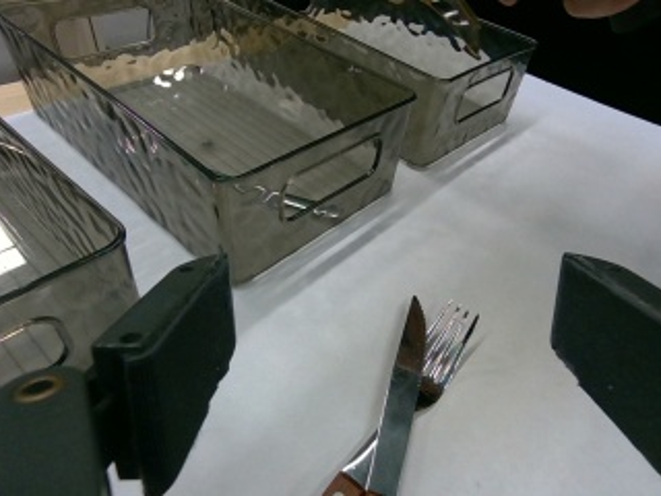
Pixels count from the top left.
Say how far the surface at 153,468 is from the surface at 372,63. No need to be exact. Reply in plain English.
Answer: That's roughly 33 centimeters.
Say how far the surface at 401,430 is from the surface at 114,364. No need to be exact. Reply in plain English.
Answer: That's roughly 16 centimeters.
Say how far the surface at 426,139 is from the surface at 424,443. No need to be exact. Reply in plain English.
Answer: That's roughly 23 centimeters.
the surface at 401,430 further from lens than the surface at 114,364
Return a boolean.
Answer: true
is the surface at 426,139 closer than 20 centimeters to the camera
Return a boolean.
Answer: false
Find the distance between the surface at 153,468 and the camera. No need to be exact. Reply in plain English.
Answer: Maybe 7 centimeters.
